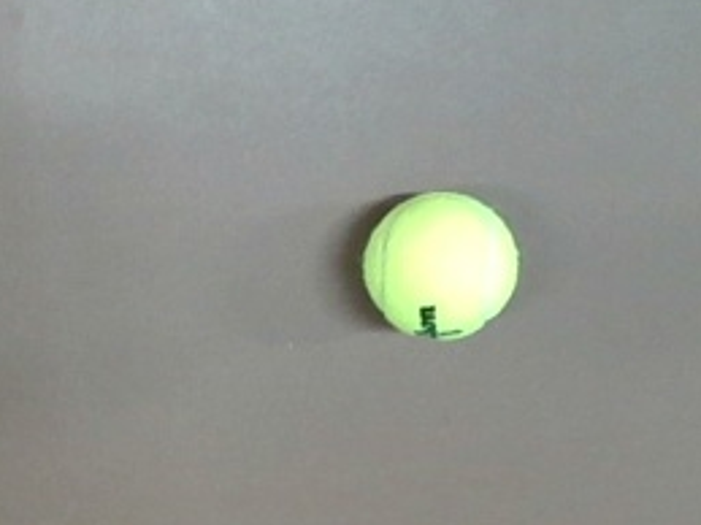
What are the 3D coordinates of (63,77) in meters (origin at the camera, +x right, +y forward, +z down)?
(-0.128, 0.463, -0.083)

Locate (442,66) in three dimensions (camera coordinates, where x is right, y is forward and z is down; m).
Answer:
(0.040, 0.512, -0.090)

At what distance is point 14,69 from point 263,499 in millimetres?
243

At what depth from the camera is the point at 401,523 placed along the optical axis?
0.553m

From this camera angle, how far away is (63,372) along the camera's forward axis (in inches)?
19.15

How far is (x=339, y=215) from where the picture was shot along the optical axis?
51.2cm

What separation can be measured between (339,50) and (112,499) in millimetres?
242

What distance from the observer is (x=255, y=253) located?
503mm

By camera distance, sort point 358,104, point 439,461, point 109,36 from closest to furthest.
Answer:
point 109,36 < point 358,104 < point 439,461

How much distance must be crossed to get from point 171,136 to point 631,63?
0.732ft

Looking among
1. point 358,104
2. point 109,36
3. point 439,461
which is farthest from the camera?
point 439,461

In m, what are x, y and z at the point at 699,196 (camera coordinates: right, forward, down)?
(0.170, 0.563, -0.031)

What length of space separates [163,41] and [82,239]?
0.096 metres

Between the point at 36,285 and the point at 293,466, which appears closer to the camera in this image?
the point at 36,285

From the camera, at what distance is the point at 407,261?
1.557ft

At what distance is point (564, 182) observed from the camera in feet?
1.775

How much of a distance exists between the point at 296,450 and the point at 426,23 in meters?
0.214

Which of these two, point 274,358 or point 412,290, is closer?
point 412,290

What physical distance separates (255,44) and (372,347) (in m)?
0.157

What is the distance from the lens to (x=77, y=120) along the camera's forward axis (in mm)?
468

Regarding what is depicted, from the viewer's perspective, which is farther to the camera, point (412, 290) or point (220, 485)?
point (220, 485)

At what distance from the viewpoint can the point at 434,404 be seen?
0.545m

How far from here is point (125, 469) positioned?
0.504 metres
